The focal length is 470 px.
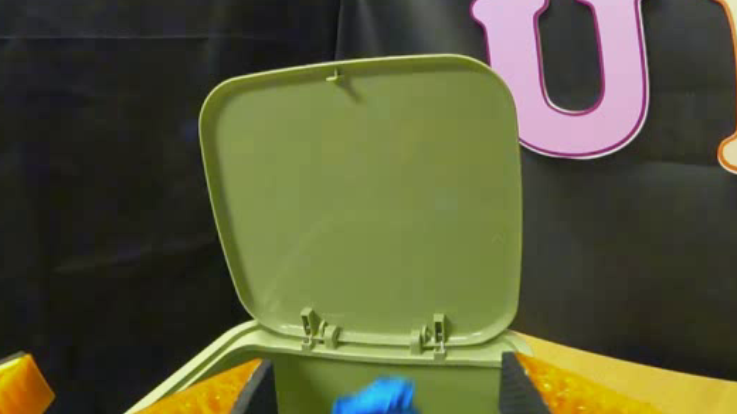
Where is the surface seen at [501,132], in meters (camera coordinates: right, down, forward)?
(0.068, -0.044, 0.230)

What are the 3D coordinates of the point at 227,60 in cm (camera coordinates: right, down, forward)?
(-28.4, -33.4, 86.8)

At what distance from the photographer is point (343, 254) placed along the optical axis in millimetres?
274

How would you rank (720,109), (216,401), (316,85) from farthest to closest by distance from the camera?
(720,109)
(316,85)
(216,401)

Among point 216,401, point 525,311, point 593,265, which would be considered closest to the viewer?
point 216,401

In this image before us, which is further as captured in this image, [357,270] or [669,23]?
[669,23]

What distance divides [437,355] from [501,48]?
574mm

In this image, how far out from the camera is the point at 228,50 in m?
0.865

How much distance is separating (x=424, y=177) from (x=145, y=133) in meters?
0.873

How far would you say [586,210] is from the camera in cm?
61.7

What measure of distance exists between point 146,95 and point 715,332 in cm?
115.1

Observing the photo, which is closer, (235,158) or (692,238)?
(235,158)

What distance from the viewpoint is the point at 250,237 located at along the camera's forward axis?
0.288m

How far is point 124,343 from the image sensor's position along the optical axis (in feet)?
3.138

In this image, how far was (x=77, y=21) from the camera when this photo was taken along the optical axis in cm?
77.6

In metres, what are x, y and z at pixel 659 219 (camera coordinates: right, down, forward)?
(0.389, 0.019, 0.539)

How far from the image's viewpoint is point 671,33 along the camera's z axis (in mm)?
469

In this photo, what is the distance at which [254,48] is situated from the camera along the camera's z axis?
901mm

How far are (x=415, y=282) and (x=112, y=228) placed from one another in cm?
88.1

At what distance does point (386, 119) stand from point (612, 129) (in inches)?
18.11

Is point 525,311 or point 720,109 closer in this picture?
point 720,109

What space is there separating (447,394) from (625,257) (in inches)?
17.52

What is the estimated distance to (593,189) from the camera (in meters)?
0.602
